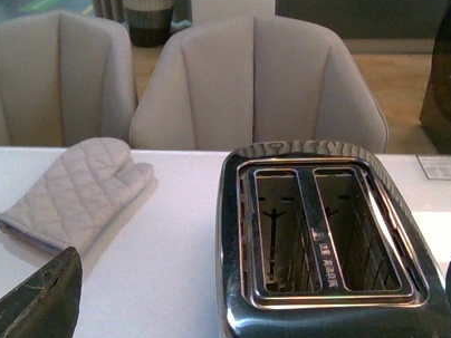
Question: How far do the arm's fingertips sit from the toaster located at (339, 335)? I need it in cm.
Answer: 18.7

